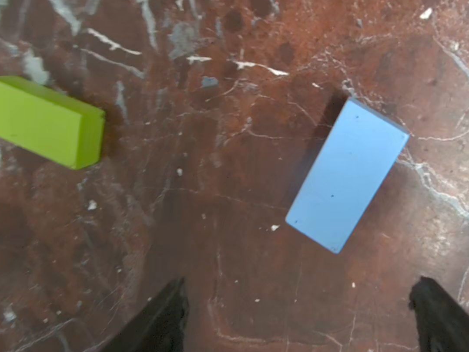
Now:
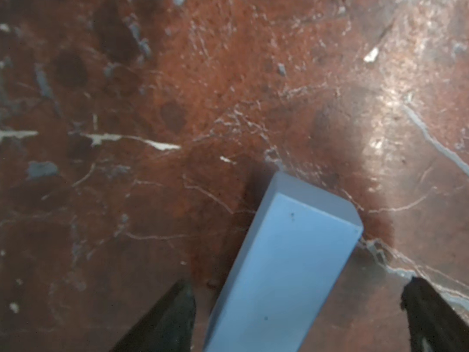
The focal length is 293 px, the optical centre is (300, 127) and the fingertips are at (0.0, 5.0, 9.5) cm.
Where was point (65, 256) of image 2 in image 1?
[212, 141]
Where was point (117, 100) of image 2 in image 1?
[256, 40]
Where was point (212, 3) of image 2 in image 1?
out of view
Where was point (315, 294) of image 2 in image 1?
[368, 184]
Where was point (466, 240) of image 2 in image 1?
out of view
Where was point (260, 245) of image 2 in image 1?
[331, 143]
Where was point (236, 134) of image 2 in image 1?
[325, 68]
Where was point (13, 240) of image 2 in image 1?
[187, 126]
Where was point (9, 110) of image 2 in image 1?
[199, 44]
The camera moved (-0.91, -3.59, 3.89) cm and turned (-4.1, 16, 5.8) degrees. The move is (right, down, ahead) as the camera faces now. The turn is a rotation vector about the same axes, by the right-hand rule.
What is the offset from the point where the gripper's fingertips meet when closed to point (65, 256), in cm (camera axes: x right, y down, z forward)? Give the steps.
In image 1: (212, 141)
Lens distortion: small
With the camera's turn undone = (212, 141) rotated by (4.1, -16, -5.8) degrees = (113, 135)
Parallax in y = 135 − 256 = -121 px
Pixels from centre = 135 − 127 = 8 px
Depth = (focal length × move down − pixels from centre × move ahead) / parallax = (293 × (-3.59) − 8 × 3.89) / (-121) = (-1051.87 − 31.12) / (-121) = -1082.99 / (-121) = 9.0 cm
Right of the camera ≈ -7.3 cm
Down from the camera ≈ 3.7 cm
Offset = (right, down, depth) − fingertips = (-7.3, 3.7, 9.0) − (0.0, 5.0, 9.5) = (-7.3, -1.3, -0.5) cm
Would closing now pinch that exact spot? no
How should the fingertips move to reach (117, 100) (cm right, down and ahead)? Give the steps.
In image 1: (256, 40)
Lens distortion: small, but non-square pixels can throw off triangulation
Depth by eye ≈ 8.4 cm
Right of the camera = (x − centre x) × depth / focal length = (117 − 300) × 8.4 / 293 = -5.2 cm
Down from the camera = (y − centre y) × depth / focal length = (100 − 127) × 8.4 / 293 = -0.8 cm
Offset = (right, down, depth) − fingertips = (-5.2, -0.8, 8.4) − (0.0, 5.0, 9.5) = (-5.2, -5.8, -1.1) cm
Would closing now pinch that exact spot? no
